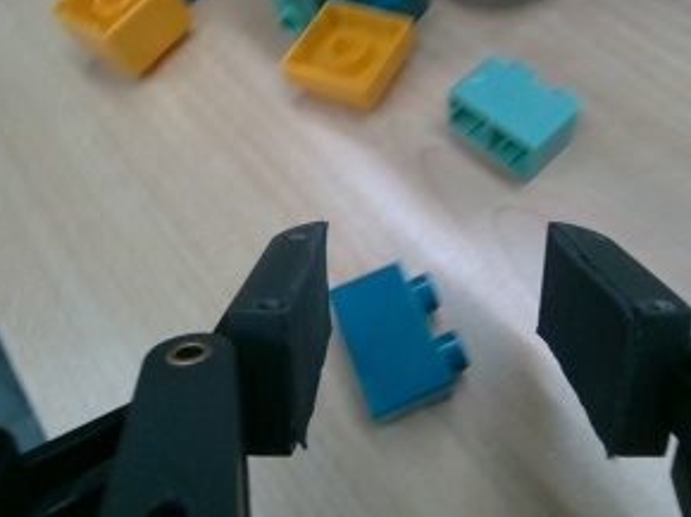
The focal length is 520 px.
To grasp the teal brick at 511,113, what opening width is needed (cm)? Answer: 3.3 centimetres.
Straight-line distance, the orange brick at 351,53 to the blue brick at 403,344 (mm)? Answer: 100 millimetres.
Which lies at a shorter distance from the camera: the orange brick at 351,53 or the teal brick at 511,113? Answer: The teal brick.
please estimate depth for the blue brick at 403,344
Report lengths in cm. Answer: 11.4 centimetres.
